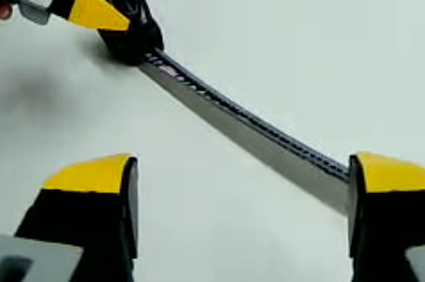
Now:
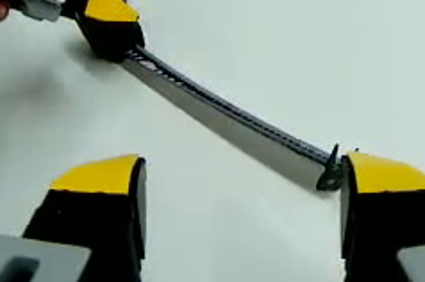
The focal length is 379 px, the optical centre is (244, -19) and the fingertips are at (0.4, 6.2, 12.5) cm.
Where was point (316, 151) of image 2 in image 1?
[320, 157]
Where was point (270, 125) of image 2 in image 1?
[275, 129]
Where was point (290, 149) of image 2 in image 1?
[294, 153]
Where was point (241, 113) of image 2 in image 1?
[249, 115]
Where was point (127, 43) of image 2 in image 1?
[143, 46]
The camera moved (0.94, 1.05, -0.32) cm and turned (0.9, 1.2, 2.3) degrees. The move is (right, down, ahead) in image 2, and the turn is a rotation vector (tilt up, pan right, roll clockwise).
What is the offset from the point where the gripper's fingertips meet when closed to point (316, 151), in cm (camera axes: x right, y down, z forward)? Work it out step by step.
Match in image 1: (320, 157)
Lens distortion: too large to triangulate
Depth ≈ 18.4 cm
Right of the camera ≈ 3.8 cm
Down from the camera ≈ 9.0 cm
From the fingertips = (right, down, depth) - fingertips = (3.8, 9.0, 18.4) - (0.4, 6.2, 12.5) = (3.4, 2.8, 5.9) cm
Between the fingers? no
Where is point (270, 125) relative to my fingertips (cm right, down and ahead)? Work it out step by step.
Match in image 1: (275, 129)
Lens distortion: too large to triangulate
Depth ≈ 21.4 cm
Right of the camera ≈ 1.5 cm
Down from the camera ≈ 8.6 cm
From the fingertips = (right, down, depth) - fingertips = (1.5, 8.6, 21.4) - (0.4, 6.2, 12.5) = (1.1, 2.4, 8.9) cm
Between the fingers? no
